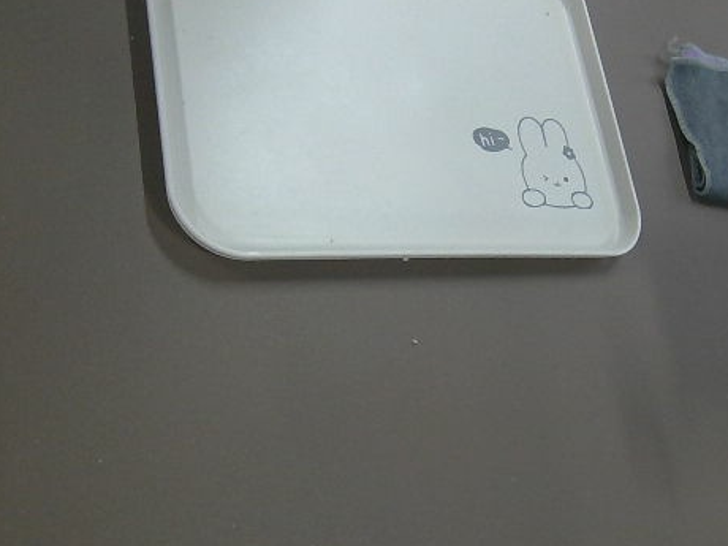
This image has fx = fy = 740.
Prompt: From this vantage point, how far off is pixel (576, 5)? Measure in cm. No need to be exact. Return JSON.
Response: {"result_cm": 53}

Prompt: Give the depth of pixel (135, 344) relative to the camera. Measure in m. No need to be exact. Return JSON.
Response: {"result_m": 0.32}

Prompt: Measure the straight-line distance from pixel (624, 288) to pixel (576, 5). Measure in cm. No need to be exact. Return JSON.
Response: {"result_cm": 21}

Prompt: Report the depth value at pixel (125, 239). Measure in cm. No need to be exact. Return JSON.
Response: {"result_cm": 33}

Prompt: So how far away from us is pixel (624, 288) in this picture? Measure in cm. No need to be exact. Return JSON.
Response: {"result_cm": 47}

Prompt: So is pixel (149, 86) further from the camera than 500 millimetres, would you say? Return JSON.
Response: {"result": false}

